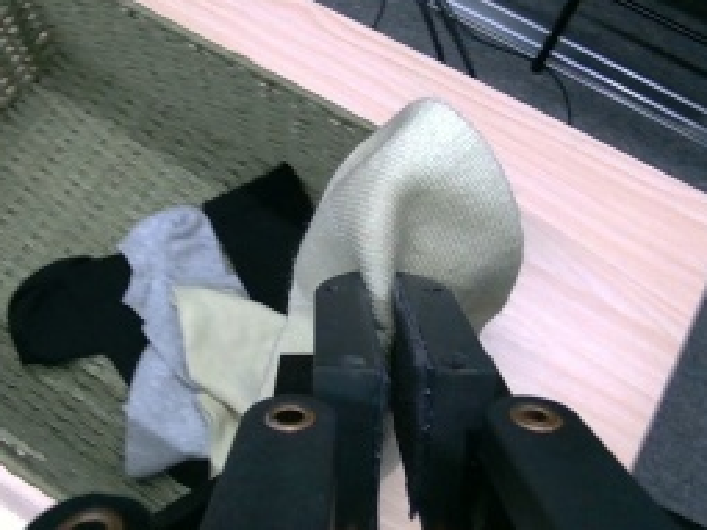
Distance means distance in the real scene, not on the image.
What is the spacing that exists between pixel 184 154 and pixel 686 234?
38.9 centimetres

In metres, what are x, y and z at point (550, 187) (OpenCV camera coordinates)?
(0.151, -0.060, 0.476)

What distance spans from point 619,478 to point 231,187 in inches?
16.52

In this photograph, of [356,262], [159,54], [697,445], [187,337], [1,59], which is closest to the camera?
[356,262]

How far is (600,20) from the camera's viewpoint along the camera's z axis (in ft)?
4.277

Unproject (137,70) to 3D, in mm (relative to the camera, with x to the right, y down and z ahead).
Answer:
(-160, -143, 442)

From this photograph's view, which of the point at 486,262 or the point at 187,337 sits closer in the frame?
the point at 486,262

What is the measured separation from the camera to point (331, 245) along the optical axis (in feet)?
0.442

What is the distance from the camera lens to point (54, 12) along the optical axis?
42.5 cm

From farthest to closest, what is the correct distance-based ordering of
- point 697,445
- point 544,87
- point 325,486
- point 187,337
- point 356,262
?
point 544,87
point 697,445
point 187,337
point 356,262
point 325,486

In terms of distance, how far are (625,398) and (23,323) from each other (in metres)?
0.424

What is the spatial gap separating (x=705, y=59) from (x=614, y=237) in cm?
105.6

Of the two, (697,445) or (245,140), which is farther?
(697,445)

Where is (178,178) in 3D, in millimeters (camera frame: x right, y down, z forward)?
(-134, -65, 456)

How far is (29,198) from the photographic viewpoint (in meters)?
0.444

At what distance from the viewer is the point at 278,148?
16.99 inches

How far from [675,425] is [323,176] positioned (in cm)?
91.0

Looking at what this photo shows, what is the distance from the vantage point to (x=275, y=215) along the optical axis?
444 millimetres

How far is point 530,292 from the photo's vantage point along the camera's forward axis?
1.472 ft

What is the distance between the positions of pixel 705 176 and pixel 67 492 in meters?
1.261

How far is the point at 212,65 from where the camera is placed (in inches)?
14.94

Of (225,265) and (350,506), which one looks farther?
(225,265)

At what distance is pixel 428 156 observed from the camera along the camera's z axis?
0.119 m
